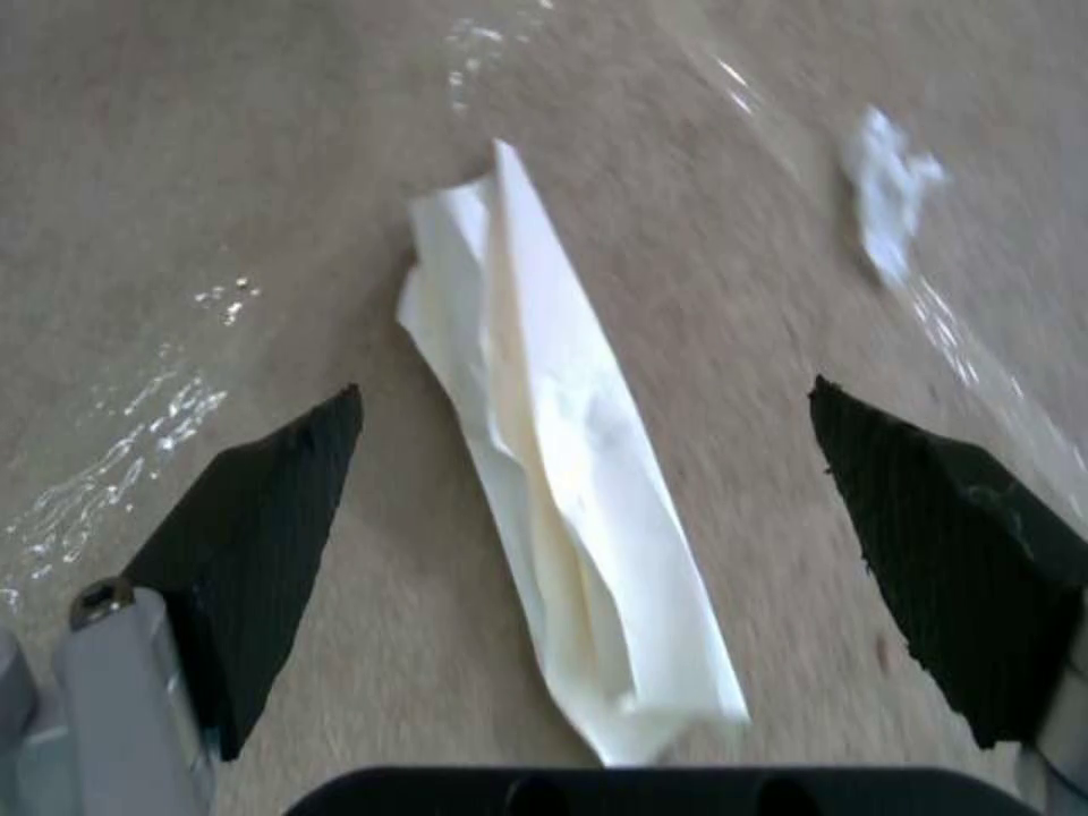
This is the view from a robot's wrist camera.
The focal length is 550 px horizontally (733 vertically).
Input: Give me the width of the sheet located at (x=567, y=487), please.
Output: roughly 0.083 m
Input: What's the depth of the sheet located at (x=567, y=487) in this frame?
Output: roughly 0.256 m
